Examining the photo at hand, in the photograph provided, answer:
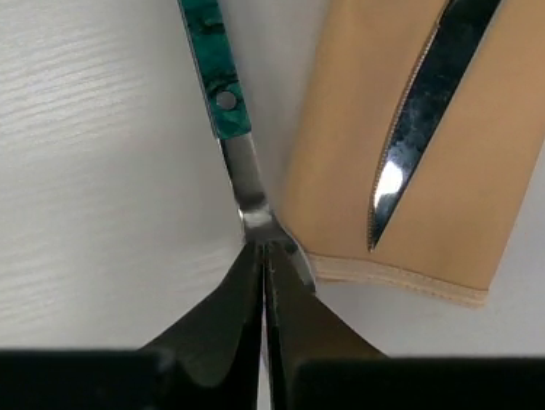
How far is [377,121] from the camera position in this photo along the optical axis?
0.198 m

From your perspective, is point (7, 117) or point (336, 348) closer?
point (336, 348)

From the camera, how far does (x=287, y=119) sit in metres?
0.203

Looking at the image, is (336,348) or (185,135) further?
(185,135)

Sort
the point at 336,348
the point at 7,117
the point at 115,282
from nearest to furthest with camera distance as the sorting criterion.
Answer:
the point at 336,348, the point at 7,117, the point at 115,282

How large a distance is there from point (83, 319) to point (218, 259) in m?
0.053

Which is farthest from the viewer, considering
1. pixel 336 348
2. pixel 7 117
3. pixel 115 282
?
pixel 115 282

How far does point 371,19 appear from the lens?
0.614 ft

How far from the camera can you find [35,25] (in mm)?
181

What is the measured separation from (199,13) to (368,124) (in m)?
0.068

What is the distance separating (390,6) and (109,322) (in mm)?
149

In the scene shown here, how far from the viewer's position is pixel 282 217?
0.664ft

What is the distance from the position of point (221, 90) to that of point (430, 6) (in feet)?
0.256

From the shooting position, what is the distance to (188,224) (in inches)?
8.12

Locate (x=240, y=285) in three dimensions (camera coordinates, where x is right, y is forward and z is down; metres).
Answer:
(-0.006, 0.109, 0.015)

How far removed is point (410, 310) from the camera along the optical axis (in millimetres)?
232

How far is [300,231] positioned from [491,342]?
0.106 metres

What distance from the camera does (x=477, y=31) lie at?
198 millimetres

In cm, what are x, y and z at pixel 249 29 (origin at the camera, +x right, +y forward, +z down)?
(-0.8, 19.3, -6.0)

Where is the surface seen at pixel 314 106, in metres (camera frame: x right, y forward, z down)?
(0.014, 0.191, -0.033)

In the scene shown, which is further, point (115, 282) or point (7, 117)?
point (115, 282)

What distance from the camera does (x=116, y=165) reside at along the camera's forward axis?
0.644 feet
